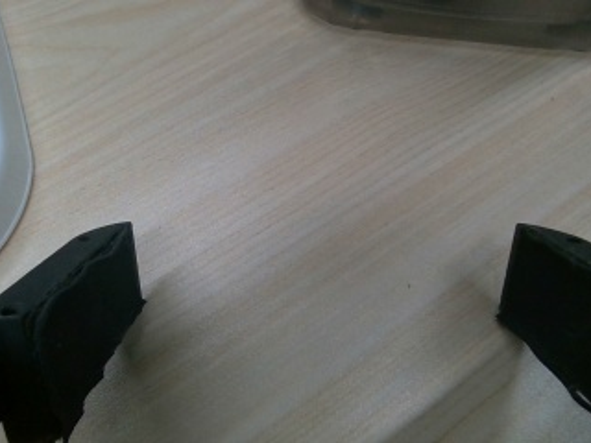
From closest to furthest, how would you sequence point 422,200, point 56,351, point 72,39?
point 56,351 → point 422,200 → point 72,39

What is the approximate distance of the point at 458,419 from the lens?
0.09 m

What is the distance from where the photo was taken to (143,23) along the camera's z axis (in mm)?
146

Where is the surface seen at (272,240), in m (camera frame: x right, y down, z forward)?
(-0.006, 0.005, 0.109)

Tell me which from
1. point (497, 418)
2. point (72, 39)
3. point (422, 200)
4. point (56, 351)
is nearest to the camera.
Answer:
point (56, 351)

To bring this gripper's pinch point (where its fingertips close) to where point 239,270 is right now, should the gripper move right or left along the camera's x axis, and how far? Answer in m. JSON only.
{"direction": "left", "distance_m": 0.021}

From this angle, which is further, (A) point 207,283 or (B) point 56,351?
(A) point 207,283

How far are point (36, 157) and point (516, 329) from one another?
0.458 ft

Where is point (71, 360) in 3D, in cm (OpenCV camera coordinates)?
(-3.7, 2.3, 6.4)

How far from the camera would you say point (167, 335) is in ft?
0.32

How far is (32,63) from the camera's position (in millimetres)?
136

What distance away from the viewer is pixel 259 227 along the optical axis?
0.11 m

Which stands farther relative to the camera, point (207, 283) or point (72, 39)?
point (72, 39)

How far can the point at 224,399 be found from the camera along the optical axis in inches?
3.62

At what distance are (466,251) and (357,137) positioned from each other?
0.153 ft

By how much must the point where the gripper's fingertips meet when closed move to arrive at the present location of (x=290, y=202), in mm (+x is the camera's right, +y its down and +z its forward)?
(-8, -13, 1)

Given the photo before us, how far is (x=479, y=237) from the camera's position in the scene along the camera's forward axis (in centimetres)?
11.2

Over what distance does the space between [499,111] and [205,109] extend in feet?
0.31

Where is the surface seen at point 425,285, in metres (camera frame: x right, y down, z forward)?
(0.034, 0.017, 0.105)

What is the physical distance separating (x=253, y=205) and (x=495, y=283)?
0.223 ft

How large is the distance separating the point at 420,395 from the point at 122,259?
0.07 metres

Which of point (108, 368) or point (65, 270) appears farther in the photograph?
point (108, 368)

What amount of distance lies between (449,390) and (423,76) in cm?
9.9

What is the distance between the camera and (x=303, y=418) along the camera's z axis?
9.1 cm

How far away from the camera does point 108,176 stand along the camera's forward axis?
4.61 inches

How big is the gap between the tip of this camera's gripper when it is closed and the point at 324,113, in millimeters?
45

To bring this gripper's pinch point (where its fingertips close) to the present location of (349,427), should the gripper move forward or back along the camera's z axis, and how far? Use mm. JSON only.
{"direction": "back", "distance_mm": 23}
